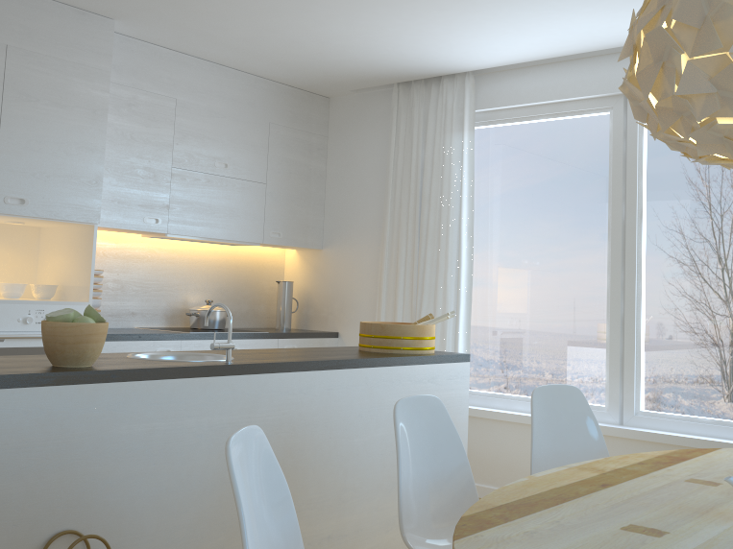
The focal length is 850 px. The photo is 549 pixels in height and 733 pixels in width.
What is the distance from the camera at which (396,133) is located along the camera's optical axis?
5876 millimetres

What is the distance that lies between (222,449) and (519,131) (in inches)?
125

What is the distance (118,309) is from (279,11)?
2211mm

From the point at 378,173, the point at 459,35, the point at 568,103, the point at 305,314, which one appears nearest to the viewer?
the point at 459,35

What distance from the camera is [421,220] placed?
18.5 ft

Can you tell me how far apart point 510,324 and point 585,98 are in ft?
4.86

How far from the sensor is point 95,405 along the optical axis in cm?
266

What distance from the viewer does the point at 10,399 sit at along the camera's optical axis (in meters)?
2.45

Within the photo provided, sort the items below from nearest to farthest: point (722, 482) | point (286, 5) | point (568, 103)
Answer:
1. point (722, 482)
2. point (286, 5)
3. point (568, 103)

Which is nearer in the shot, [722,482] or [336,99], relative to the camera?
[722,482]

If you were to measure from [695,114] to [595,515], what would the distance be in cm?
100

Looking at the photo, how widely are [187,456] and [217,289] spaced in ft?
10.6

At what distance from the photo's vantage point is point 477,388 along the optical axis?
5.53 meters

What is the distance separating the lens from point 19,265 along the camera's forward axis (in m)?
4.95

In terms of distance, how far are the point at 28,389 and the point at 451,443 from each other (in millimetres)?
1313

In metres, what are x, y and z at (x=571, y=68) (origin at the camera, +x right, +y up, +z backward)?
(1.25, 1.25, -5.08)

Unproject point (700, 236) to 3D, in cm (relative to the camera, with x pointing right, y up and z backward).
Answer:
(184, 21, -464)

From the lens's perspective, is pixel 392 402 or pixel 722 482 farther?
pixel 392 402

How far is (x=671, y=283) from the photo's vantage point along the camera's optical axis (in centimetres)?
474

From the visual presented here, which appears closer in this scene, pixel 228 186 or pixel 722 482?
pixel 722 482

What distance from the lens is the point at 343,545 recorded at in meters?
3.55

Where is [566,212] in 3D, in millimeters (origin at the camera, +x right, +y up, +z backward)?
(1224, 380, -5172)

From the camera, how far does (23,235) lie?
16.3 ft
